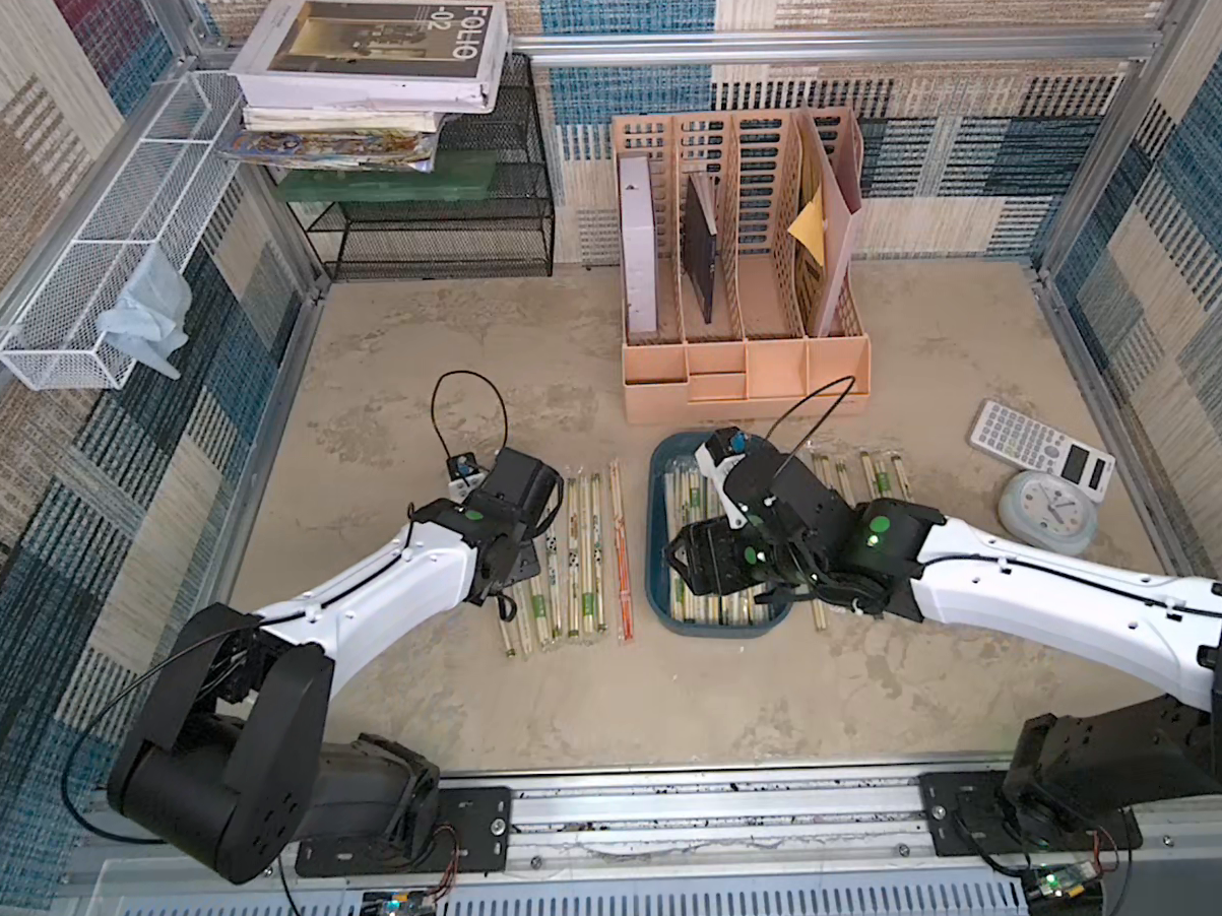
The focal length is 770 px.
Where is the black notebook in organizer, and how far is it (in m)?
(697, 227), 1.039 m
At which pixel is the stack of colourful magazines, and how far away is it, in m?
(331, 139), 0.842 m
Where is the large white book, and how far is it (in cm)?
(390, 54), 85.0 cm
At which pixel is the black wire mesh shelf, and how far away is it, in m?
(510, 235), 1.221 m
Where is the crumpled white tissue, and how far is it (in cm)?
(145, 323), 67.3 cm
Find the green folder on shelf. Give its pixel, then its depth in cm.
(445, 183), 96.4 cm
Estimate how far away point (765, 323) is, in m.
1.149
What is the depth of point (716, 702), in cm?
83.3
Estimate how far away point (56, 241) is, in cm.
72.0
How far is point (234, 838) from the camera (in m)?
0.412
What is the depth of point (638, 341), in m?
1.138
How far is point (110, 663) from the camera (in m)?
0.808
